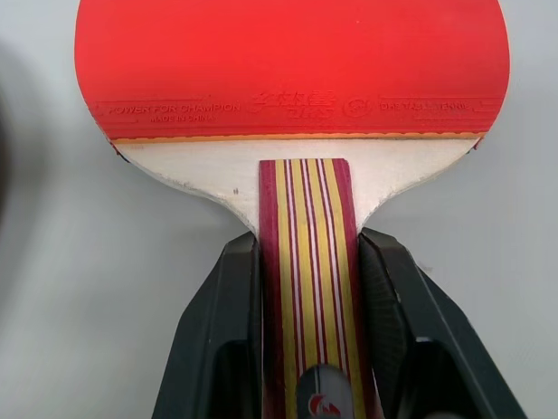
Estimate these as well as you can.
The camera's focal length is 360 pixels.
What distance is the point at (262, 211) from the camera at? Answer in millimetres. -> 90mm
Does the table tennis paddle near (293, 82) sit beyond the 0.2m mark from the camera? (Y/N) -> N
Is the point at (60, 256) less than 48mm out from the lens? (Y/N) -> N
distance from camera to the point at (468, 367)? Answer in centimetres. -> 5.8cm
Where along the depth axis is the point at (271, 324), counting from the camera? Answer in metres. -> 0.077m
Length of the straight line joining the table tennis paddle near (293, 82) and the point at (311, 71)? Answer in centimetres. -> 0.7cm
